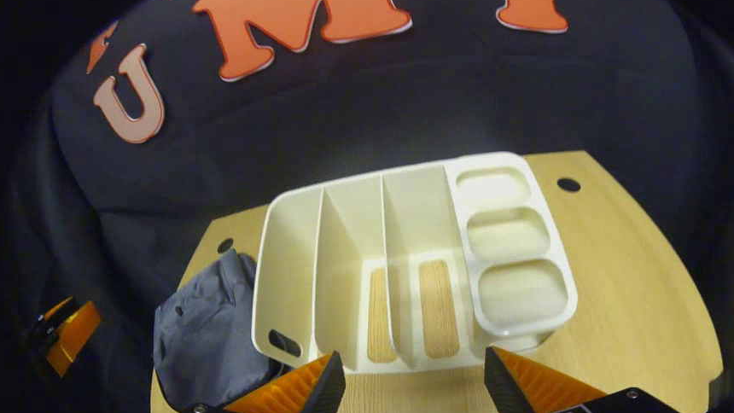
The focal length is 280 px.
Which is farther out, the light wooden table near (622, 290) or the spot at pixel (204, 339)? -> The spot at pixel (204, 339) is deeper.
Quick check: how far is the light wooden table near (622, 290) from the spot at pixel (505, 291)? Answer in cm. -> They're about 25.6 centimetres apart.
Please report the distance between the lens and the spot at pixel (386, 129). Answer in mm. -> 573 millimetres.
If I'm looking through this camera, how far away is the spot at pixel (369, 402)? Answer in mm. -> It's 276 millimetres away.
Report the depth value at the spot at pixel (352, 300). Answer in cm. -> I'd estimate 38.2 centimetres.
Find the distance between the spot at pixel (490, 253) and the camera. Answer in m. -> 0.239 metres or so.
